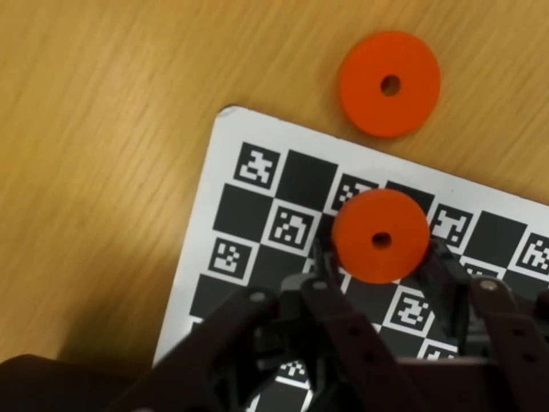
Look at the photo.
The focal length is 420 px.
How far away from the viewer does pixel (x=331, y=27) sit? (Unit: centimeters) 15.1
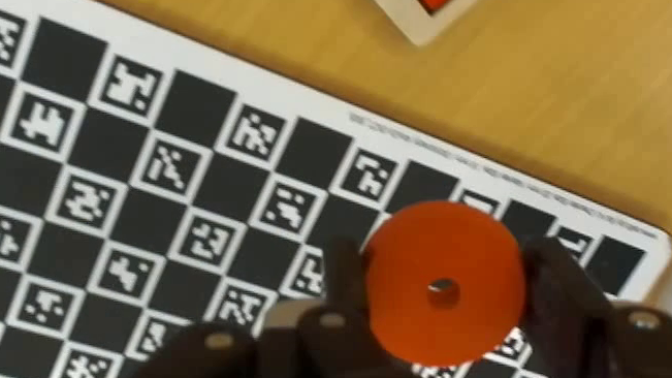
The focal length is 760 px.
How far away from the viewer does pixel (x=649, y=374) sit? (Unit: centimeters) 10.7
